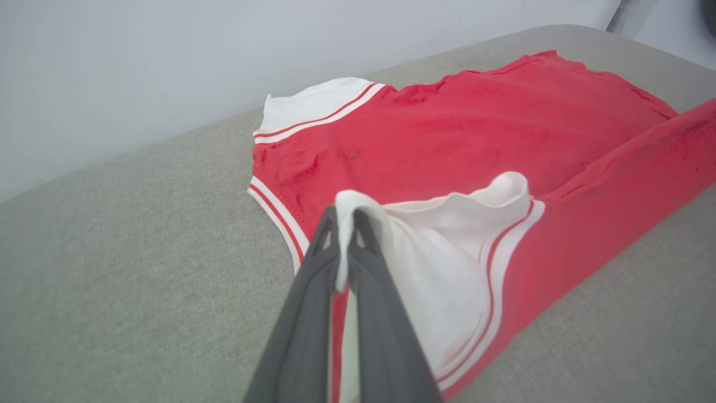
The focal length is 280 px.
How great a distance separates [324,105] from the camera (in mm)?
336

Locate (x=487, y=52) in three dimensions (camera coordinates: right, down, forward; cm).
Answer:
(20.6, -22.4, 43.0)

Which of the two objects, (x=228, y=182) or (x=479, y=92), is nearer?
(x=228, y=182)

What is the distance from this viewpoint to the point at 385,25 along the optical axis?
536mm

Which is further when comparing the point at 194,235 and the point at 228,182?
the point at 228,182

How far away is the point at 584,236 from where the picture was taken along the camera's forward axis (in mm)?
201

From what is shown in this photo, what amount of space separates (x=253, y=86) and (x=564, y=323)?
54.1 centimetres

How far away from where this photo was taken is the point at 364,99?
328 millimetres

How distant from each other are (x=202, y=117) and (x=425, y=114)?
413mm

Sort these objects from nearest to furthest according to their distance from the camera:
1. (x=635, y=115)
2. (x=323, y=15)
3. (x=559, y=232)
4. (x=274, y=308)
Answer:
(x=274, y=308)
(x=559, y=232)
(x=635, y=115)
(x=323, y=15)

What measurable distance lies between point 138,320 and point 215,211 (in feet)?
0.311

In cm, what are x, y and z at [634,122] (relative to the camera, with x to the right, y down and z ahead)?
(29.9, -7.5, 28.2)

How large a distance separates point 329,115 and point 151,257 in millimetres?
219

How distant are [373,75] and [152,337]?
1.283 ft

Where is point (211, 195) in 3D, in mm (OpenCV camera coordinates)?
(-136, 3, 250)

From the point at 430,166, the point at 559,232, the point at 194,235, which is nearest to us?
the point at 559,232

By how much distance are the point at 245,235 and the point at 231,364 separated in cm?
9.0

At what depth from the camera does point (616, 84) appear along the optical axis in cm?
33.0

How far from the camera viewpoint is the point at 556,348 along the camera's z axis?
0.159 m

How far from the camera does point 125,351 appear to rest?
16.5cm

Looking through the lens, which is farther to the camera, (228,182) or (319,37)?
(319,37)

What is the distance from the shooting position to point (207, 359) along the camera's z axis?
161mm

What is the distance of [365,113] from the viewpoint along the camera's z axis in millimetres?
313
